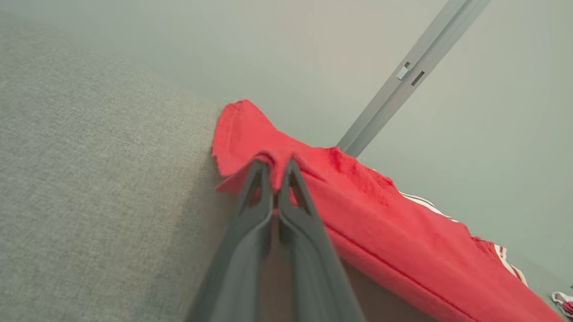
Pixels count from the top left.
Range to pixel <369, 17>?
A. 45.8 inches
B. 6.5 inches
C. 23.8 inches
D. 12.4 inches
C
pixel <179, 245> or pixel <22, 271> nearer to camera
A. pixel <22, 271>
B. pixel <179, 245>
A
Any idea how far pixel <30, 52> is from pixel <369, 17>?
A. 11.3 inches
B. 21.7 inches
B
I need to know: is pixel <13, 100> nearer the camera than pixel <30, 52> is?
A. No
B. Yes
B
I want to know how far pixel <27, 300> is from the camera.
A. 18.1 inches
B. 5.1 inches
C. 34.2 inches
D. 9.6 inches
B
3.6 inches: is pixel <153, 186> farther than that from the camera?
A. Yes
B. No
A
